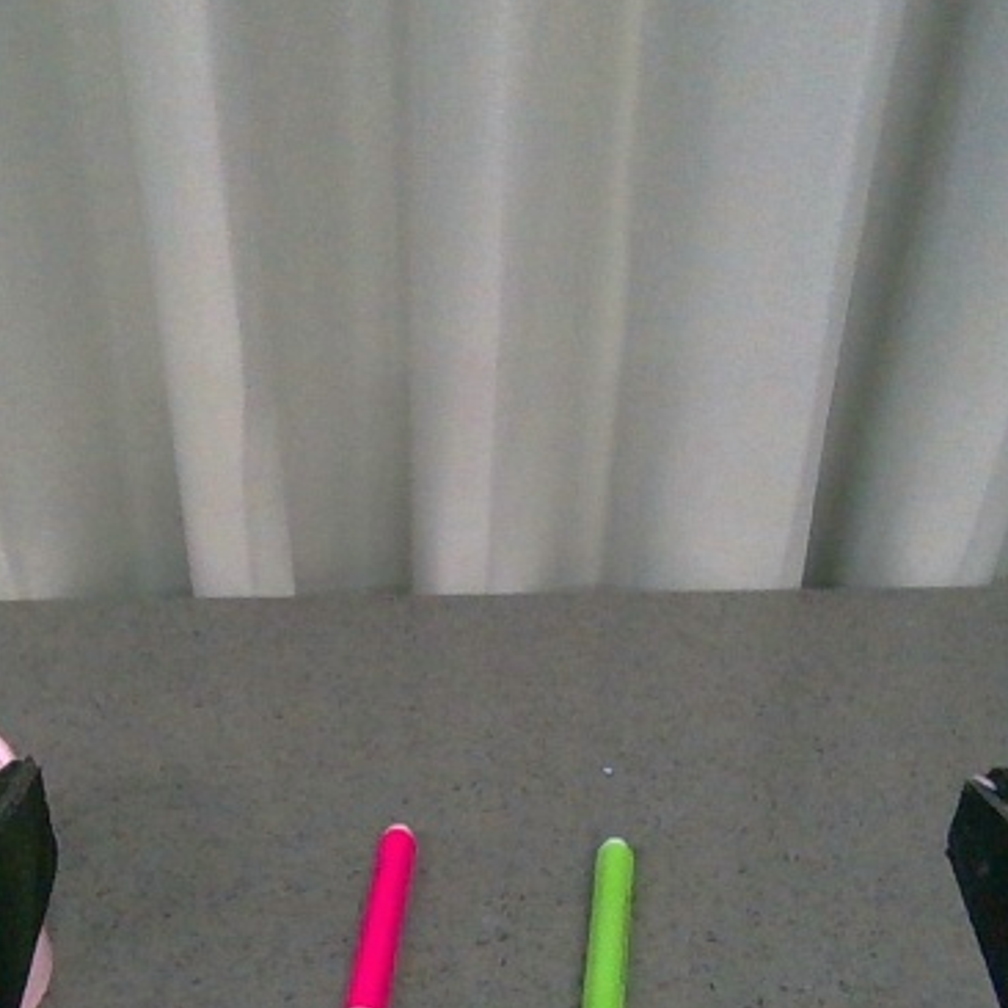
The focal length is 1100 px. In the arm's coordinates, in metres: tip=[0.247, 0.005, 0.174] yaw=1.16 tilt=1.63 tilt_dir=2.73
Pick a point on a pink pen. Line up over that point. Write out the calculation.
Pink pen: pixel (378, 946)
Spot straight below the gripper: below the image
Offset right in the image ≈ -0.021 m
Offset up in the image ≈ 0.232 m
Image right, in the arm's axes = (cos(yaw), sin(yaw)) = (cos(1.16), sin(1.16)) = (0.399, 0.917)
Image up, in the arm's axes = (-sin(yaw), cos(yaw)) = (-0.917, 0.399)
Move = offset right * image right + offset up * image up = -0.021 * (0.399, 0.917) + 0.232 * (-0.917, 0.399) = (-0.221, 0.073) m
Goal = tip + move = (0.247, 0.005) + (-0.221, 0.073) = (0.026, 0.078) m
Length of the move = sqrt((-0.221)^2 + 0.073^2) = 0.233 m
Lined up before moving (within 0.02 m)? 0.233 >= 0.02, so no
